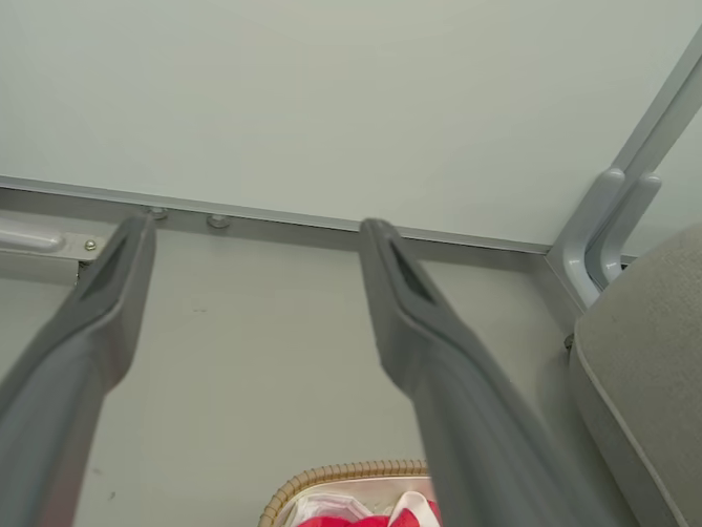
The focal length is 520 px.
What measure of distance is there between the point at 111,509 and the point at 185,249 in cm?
35.8

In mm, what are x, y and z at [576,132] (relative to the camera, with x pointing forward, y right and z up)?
(767, 304, 180)

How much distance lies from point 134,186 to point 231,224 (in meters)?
0.17

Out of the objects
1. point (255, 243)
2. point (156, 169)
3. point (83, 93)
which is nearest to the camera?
point (83, 93)

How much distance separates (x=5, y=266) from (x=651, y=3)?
85.5 cm

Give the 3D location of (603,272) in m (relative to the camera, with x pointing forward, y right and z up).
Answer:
(0.900, 0.385, -0.011)

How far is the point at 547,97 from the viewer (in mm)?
716

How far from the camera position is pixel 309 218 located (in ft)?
2.54

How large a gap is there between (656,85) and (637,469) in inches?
18.79

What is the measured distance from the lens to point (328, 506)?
0.44m

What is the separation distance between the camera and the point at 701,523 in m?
0.53

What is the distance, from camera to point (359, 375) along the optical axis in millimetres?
677

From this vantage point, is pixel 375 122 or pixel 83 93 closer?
pixel 83 93

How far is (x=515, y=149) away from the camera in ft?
2.51

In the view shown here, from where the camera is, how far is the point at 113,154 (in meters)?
0.63

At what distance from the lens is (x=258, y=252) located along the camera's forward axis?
773 mm

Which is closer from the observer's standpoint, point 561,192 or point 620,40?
point 620,40

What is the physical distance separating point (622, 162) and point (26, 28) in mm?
815

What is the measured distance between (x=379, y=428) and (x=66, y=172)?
1.668 ft

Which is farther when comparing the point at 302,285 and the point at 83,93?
the point at 302,285

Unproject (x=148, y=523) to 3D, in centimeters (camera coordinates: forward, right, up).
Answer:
(48.3, -18.8, -24.6)

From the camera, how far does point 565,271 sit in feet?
2.90

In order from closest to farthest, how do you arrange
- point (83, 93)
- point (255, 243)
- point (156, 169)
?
1. point (83, 93)
2. point (156, 169)
3. point (255, 243)
